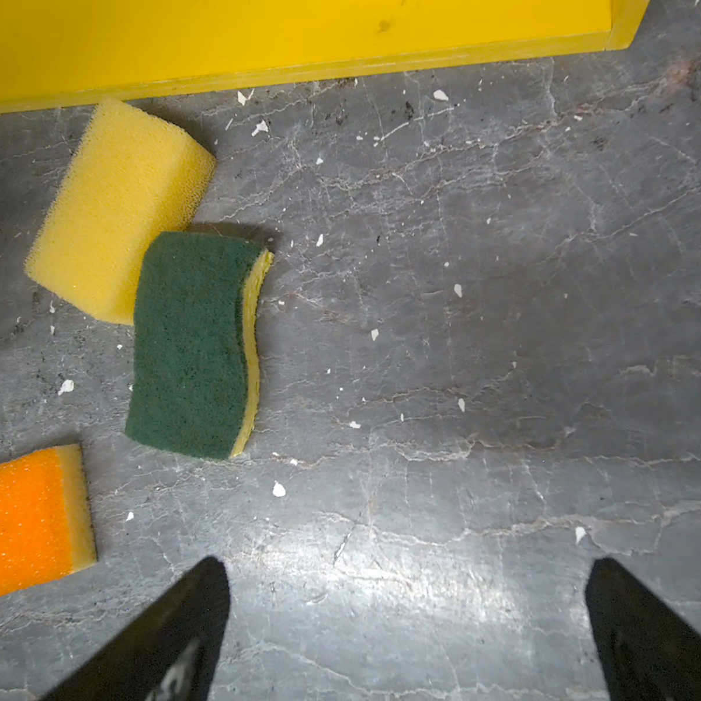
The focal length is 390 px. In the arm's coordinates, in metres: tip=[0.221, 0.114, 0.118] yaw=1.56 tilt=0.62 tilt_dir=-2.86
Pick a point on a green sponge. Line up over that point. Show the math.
Green sponge: at (194, 405)
Spot straight below the gripper: (447, 482)
Gap right in the picture ≈ -0.129 m
Gap up in the picture ≈ 0.037 m
Picture right, in the arm's axes = (cos(yaw), sin(yaw)) = (cos(1.56), sin(1.56)) = (0.011, 1.000)
Picture up, in the arm's axes = (-sin(yaw), cos(yaw)) = (-1.000, 0.011)
Move = gap right × picture right + gap up × picture up = -0.129 × (0.011, 1.000) + 0.037 × (-1.000, 0.011) = (-0.038, -0.129) m
Goal = tip + move = (0.221, 0.114) + (-0.038, -0.129) = (0.183, -0.015) m
Length of the move = √((-0.038)² + (-0.129)²) = 0.134 m
Lined up already (within 0.02 m)? 0.134 ≥ 0.02, so no
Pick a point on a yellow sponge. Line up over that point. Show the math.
Yellow sponge: at (139, 173)
Spot straight below the gripper: (447, 482)
Gap right in the picture ≈ -0.174 m
Gap up in the picture ≈ 0.162 m
Picture right, in the arm's axes = (cos(yaw), sin(yaw)) = (cos(1.56), sin(1.56)) = (0.011, 1.000)
Picture up, in the arm's axes = (-sin(yaw), cos(yaw)) = (-1.000, 0.011)
Move = gap right × picture right + gap up × picture up = -0.174 × (0.011, 1.000) + 0.162 × (-1.000, 0.011) = (-0.164, -0.172) m
Goal = tip + move = (0.221, 0.114) + (-0.164, -0.172) = (0.057, -0.058) m
Length of the move = √((-0.164)² + (-0.172)²) = 0.238 m
Lined up already (within 0.02 m)? 0.238 ≥ 0.02, so no
